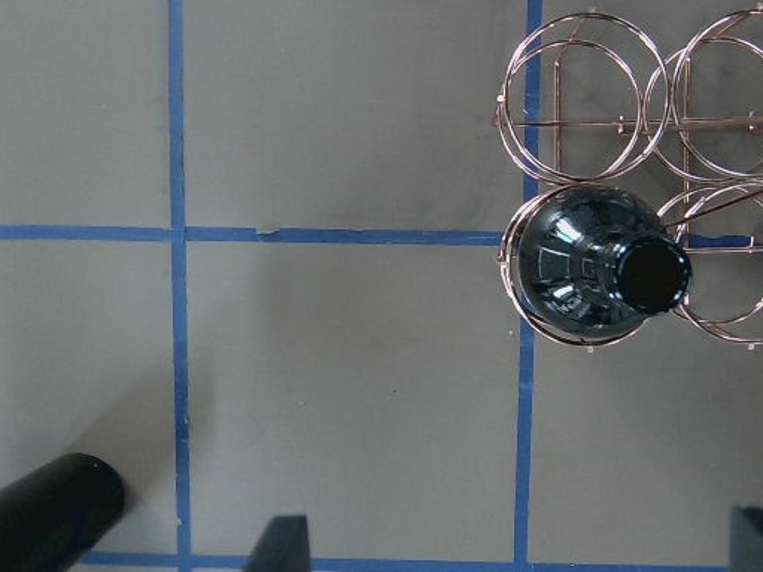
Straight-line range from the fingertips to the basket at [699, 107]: 38.3 centimeters.
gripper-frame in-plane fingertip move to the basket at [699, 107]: 14.8 centimeters right / 14.1 centimeters up.
